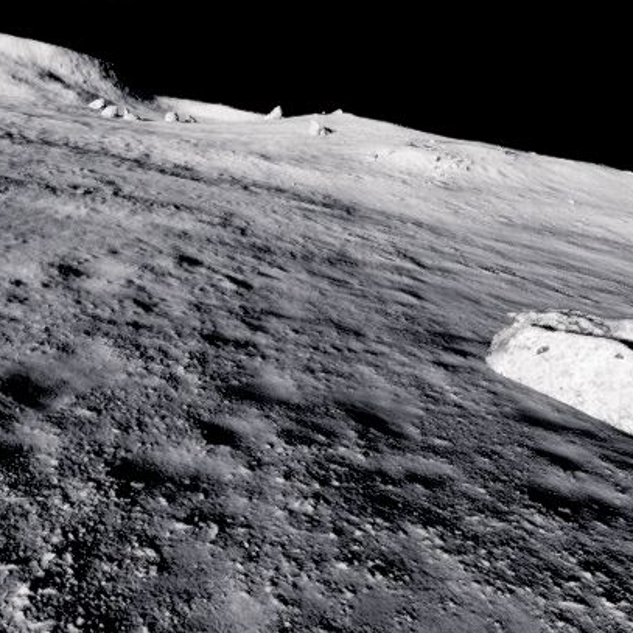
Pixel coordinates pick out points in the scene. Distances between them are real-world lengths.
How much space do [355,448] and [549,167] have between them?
222 ft

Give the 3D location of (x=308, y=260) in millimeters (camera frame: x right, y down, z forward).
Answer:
(-191, -1888, 16381)

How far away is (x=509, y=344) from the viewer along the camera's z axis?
9.21m

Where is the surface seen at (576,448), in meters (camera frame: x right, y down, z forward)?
(3.47, 1.75, 6.40)

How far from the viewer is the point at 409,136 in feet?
249

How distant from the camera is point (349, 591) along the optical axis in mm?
3744

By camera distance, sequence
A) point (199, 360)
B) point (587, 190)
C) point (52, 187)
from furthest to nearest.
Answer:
point (587, 190) → point (52, 187) → point (199, 360)

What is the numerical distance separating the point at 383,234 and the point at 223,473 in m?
20.6

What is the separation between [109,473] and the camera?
16.1ft

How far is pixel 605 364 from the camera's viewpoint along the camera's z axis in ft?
25.4

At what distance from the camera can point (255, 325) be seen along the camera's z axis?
9.90 meters

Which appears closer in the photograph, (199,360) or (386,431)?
(386,431)

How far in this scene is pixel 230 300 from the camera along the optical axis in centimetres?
1129

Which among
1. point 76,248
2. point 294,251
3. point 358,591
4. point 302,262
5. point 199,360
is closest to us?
point 358,591

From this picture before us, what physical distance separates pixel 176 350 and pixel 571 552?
606 centimetres

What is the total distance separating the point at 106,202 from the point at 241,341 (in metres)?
14.1

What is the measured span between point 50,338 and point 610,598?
7771mm

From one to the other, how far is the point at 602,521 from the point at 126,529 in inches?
172

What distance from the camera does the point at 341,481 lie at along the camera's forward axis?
16.8ft

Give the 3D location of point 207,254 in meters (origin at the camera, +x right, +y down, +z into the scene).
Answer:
(-3.11, -1.89, 15.04)

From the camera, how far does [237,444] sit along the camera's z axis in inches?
222

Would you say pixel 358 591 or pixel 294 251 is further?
pixel 294 251

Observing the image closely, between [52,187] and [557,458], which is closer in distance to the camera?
[557,458]
